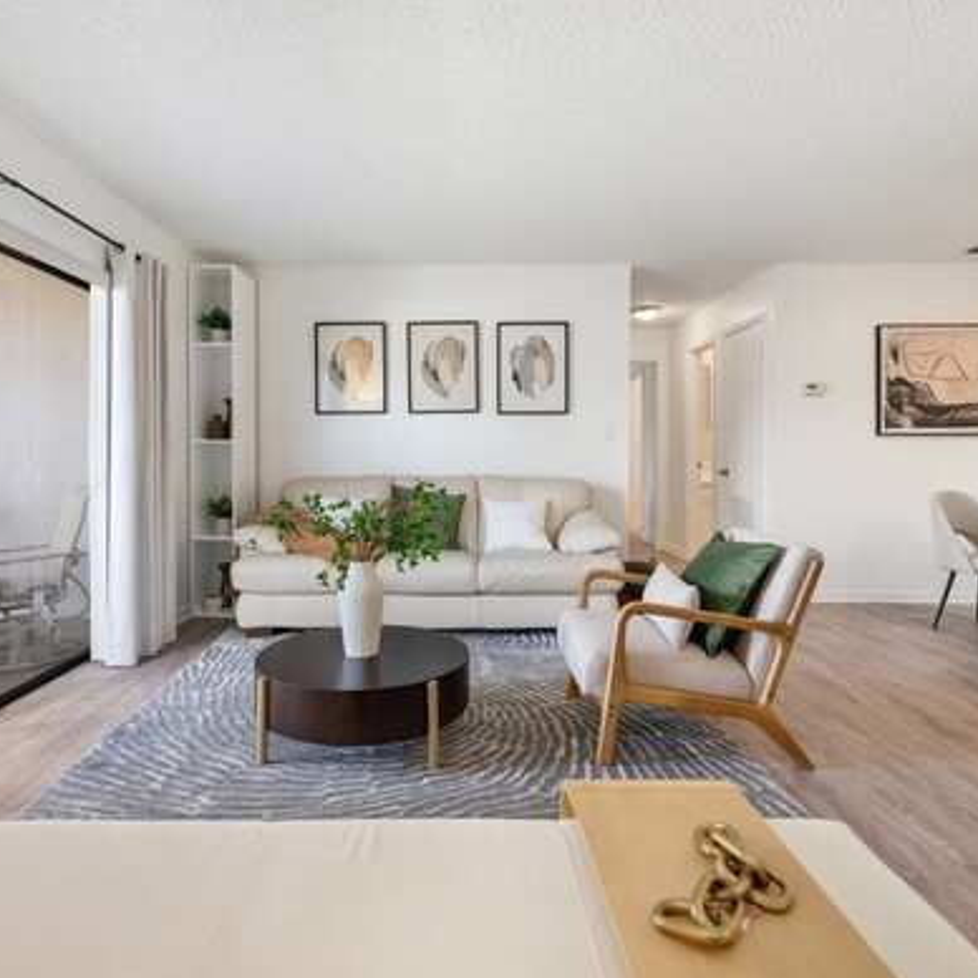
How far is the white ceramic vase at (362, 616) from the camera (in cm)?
255.3
